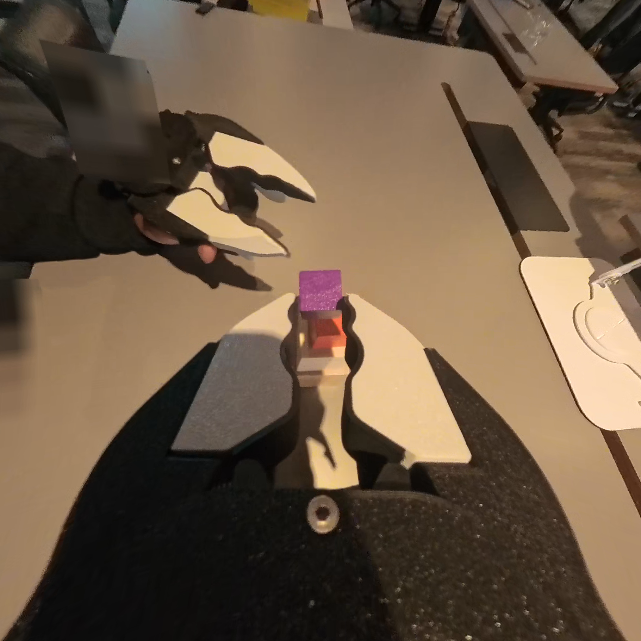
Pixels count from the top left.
Relative to the camera, pixel x=299, y=128 sits at a depth of 43.1 centimeters.
Depth-wise, of pixel x=427, y=353 and pixel x=521, y=390, the nearer is pixel x=427, y=353.
The distance from the camera to pixel x=325, y=268 is 33.6 centimeters.
The camera sees pixel x=518, y=283 at a depth of 37.8 centimeters.
The depth at pixel x=50, y=127 is 167.4 centimeters.
The z-distance from the camera to pixel x=216, y=435 is 6.5 centimeters.
The straight-line distance between pixel x=325, y=268 and pixel x=427, y=353 is 25.8 centimeters.
